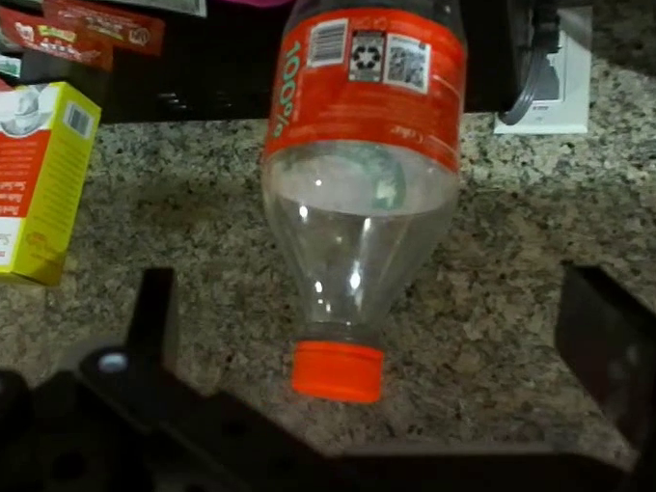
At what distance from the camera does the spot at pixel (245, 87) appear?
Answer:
Maybe 51cm.
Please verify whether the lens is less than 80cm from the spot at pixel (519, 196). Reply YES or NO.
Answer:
YES
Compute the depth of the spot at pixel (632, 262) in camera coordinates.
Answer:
53cm from the camera.
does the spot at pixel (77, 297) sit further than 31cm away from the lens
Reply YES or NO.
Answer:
YES
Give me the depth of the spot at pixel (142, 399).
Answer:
That's 10cm.
